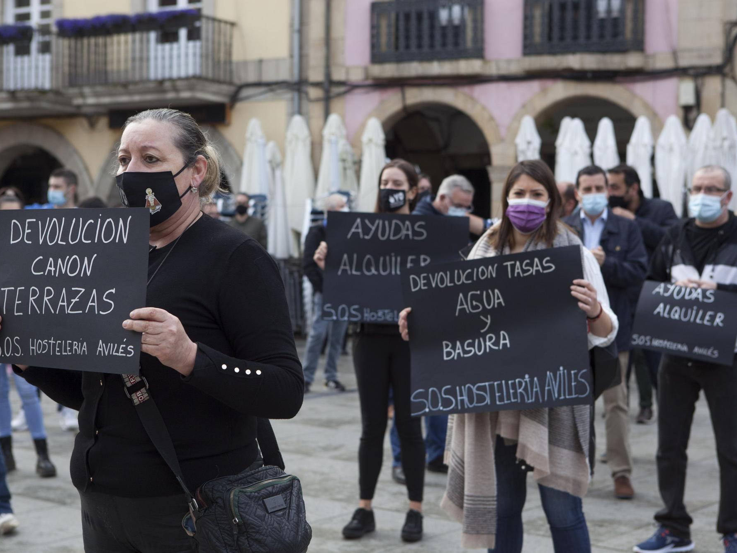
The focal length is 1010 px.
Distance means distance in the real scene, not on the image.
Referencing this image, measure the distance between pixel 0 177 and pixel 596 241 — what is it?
17.6m

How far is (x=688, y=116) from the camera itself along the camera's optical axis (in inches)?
628

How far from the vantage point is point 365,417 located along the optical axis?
5524mm

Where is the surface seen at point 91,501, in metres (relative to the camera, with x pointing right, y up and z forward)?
(-0.74, -0.60, 2.68)

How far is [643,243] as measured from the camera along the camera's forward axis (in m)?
6.91

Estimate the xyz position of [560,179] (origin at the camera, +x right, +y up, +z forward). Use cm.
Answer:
(254, 128, 1331)

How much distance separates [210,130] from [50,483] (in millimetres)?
12631

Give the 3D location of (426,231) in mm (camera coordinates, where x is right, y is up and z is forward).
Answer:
(344, 267, 5991)

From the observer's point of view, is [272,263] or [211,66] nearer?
[272,263]

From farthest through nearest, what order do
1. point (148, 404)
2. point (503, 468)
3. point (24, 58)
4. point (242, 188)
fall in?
point (24, 58)
point (242, 188)
point (503, 468)
point (148, 404)

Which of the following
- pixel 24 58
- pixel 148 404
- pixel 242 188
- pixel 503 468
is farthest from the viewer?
pixel 24 58

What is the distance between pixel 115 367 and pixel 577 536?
212cm

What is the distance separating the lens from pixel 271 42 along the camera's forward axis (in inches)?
730

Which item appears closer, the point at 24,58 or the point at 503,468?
the point at 503,468

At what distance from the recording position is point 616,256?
6695mm

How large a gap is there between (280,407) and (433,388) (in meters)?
1.62

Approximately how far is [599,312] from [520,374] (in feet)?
1.30

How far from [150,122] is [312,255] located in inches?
165

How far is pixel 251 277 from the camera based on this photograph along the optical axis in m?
2.59

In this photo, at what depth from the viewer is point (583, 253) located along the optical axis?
4.01 meters

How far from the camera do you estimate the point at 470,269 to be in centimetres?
409

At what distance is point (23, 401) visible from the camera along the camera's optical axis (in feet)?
23.4

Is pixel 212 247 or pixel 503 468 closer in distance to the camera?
pixel 212 247
